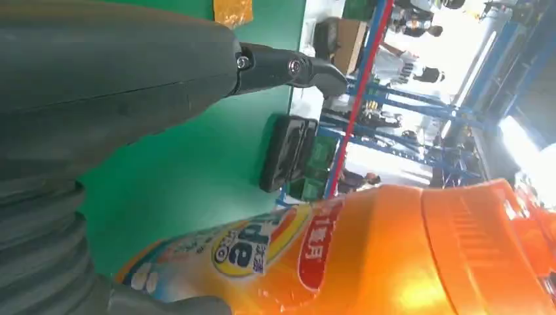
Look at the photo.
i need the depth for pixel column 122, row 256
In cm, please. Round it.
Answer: 41 centimetres
